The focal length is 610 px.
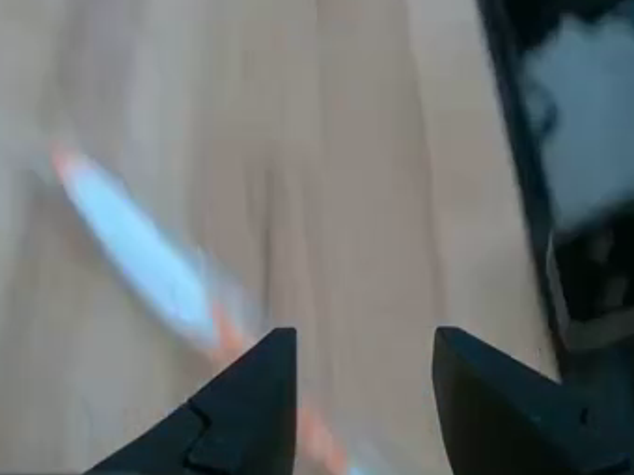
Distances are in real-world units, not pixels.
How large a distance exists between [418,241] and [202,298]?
88 millimetres

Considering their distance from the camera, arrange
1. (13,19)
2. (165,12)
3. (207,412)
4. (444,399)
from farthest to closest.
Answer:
(165,12) → (13,19) → (444,399) → (207,412)

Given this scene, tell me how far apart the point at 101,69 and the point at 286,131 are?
0.067m

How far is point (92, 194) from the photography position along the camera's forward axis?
0.179 metres

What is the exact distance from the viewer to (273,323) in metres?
0.185

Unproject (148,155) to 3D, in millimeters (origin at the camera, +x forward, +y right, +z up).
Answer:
(195, -55, 26)

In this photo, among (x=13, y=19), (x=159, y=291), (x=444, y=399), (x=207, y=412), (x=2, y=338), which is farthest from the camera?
(x=13, y=19)

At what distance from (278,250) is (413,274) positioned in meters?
0.052

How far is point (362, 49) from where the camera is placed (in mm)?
266

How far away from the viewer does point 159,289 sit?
173 millimetres

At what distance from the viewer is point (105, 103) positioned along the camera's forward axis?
197 mm

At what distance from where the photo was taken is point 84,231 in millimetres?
173

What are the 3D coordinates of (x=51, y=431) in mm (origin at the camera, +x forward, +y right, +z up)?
(146, -65, -48)

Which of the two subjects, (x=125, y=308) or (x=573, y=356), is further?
(x=573, y=356)

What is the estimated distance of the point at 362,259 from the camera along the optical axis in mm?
212

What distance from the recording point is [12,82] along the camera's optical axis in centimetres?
18.6

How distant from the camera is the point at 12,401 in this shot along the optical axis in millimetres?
145

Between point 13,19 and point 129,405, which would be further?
point 13,19

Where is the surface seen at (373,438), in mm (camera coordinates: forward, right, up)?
(181, 17, -61)

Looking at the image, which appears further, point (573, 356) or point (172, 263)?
point (573, 356)

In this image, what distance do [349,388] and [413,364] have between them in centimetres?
2.6

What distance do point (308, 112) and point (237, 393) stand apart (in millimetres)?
171

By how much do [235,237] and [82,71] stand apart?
0.076m
